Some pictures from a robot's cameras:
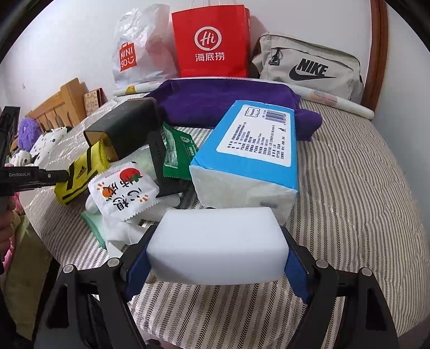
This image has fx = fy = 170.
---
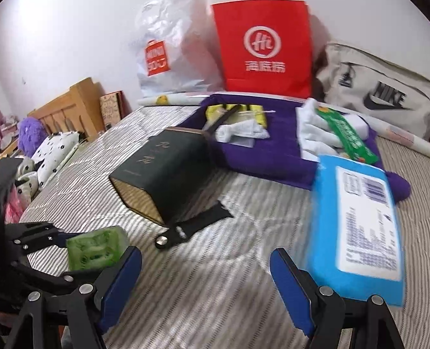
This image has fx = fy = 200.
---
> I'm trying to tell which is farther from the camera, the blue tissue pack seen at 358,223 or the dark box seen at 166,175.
dark box
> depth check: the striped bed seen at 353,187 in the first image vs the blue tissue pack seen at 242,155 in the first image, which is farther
striped bed
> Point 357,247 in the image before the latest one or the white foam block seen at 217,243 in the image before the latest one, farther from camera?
point 357,247 in the image before the latest one
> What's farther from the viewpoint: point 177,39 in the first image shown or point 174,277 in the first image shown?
point 177,39 in the first image shown
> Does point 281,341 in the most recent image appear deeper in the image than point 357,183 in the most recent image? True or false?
false
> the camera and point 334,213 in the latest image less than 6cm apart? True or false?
false
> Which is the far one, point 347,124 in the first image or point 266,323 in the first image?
point 347,124 in the first image
